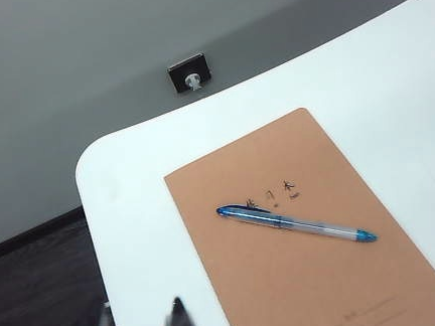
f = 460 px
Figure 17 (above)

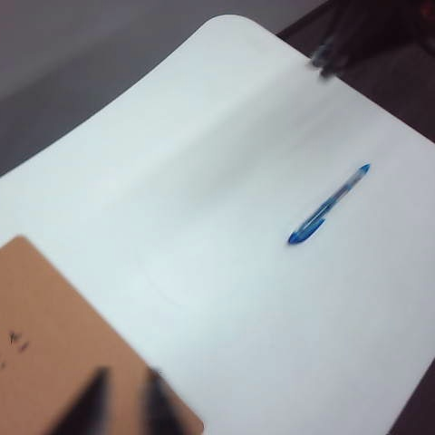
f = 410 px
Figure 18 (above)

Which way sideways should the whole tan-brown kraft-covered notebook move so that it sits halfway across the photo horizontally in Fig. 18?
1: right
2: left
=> 1
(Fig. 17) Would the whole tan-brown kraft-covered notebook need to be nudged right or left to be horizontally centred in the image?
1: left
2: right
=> 1
